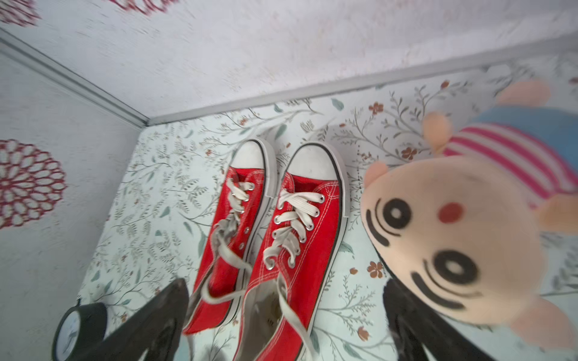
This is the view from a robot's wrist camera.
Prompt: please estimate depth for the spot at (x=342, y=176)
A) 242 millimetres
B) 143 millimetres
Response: A)

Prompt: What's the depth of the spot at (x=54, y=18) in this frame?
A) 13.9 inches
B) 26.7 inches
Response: A)

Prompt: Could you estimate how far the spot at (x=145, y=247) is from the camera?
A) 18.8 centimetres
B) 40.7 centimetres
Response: B)

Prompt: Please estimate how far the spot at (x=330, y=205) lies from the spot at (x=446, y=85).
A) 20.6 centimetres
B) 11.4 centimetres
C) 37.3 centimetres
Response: A)

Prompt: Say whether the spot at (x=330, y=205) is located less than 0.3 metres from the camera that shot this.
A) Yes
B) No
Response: A)

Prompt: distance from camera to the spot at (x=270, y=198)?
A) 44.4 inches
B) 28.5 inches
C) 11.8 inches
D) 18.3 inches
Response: C)

